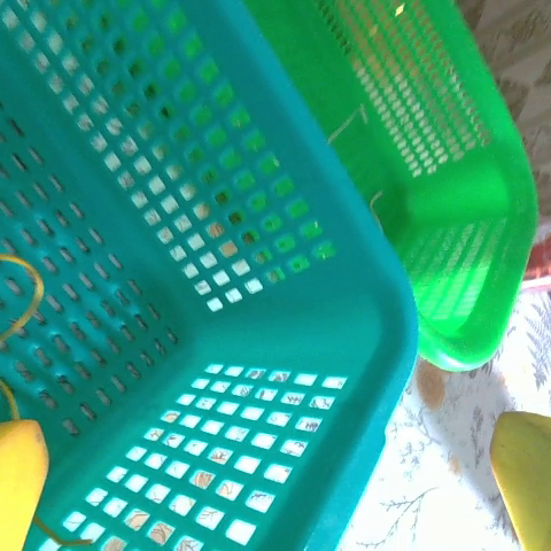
For a straight-on approach to the green basket at <390, 75>, shift the end effector 11 centimetres right and 6 centimetres up.
The green basket at <390, 75> has a depth from the camera of 38 centimetres.
Moving straight along its axis, the tool tip reaches the level of the teal basket at <212, 361> after 11 centimetres.
